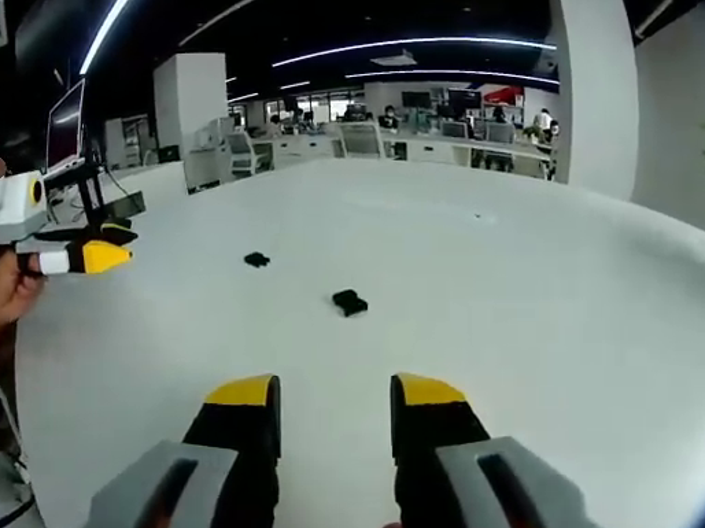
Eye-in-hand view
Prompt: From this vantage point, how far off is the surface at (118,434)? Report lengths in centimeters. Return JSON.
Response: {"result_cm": 11}

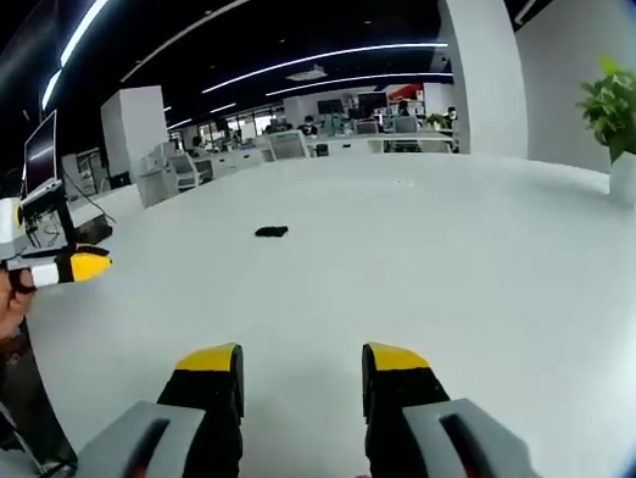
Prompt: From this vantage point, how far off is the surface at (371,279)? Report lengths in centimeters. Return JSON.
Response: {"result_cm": 22}

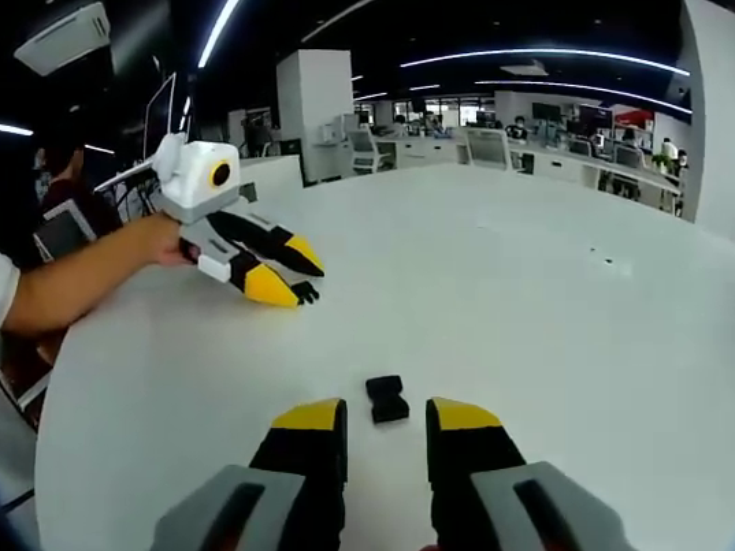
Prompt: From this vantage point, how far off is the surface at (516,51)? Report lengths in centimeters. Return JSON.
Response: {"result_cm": 302}

